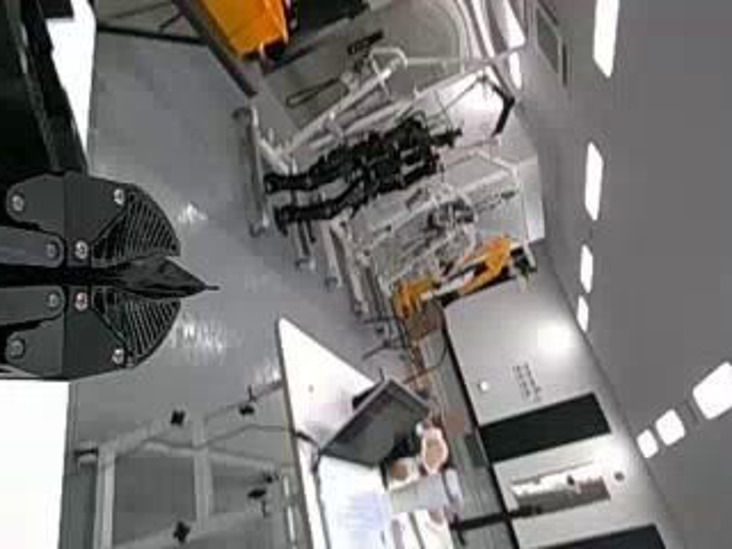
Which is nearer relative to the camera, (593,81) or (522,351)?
(593,81)

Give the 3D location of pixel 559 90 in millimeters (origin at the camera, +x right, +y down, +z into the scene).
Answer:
(2075, -1992, 5465)

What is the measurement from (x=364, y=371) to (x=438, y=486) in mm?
2761

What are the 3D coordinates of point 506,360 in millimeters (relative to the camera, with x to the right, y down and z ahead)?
(2370, 1457, 8601)

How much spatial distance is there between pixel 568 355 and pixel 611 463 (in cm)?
175.8

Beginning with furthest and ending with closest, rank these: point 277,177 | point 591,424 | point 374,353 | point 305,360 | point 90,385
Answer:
point 591,424
point 374,353
point 277,177
point 90,385
point 305,360

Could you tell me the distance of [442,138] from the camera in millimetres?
3150

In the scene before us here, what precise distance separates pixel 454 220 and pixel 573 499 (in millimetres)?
5999

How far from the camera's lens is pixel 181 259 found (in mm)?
2196

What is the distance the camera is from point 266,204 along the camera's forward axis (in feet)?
10.550

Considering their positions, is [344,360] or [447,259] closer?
[344,360]

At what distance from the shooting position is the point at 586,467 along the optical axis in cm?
811.7

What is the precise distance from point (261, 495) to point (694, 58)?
3406mm

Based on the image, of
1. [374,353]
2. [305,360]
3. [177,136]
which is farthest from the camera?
[374,353]

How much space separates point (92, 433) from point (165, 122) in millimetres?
1719

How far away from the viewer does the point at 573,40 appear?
4.628 meters

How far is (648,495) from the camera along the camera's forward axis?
7.894 metres

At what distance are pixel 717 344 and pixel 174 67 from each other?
4.597 m

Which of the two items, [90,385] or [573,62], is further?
[573,62]

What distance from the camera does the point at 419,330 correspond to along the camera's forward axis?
4556 millimetres

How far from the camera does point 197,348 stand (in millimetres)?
2047

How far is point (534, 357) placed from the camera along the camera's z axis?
27.927ft

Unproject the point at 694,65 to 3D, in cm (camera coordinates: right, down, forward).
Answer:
(195.1, -125.1, 306.1)
